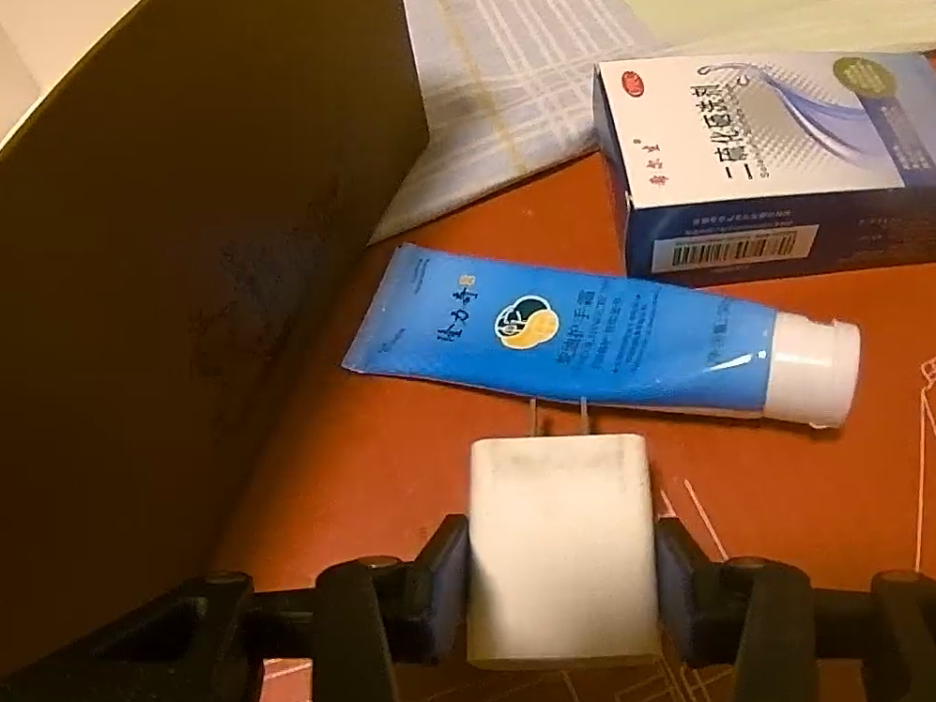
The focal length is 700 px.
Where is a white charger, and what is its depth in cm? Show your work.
Pixel: (561, 545)
Edges: (469, 537), (652, 534)
Size in pixels = sqrt((652 - 469)^2 + (537 - 534)^2) = 183 px
Real size ≈ 3.8 cm
Distance from the camera = focal length * real size / size in pixels = 700 * 3.8 / 183 = 14.5 cm
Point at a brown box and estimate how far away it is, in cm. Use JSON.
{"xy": [113, 215], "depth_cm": 10.8}
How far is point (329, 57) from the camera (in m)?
0.161
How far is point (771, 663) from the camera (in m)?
0.074
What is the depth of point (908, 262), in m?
0.205
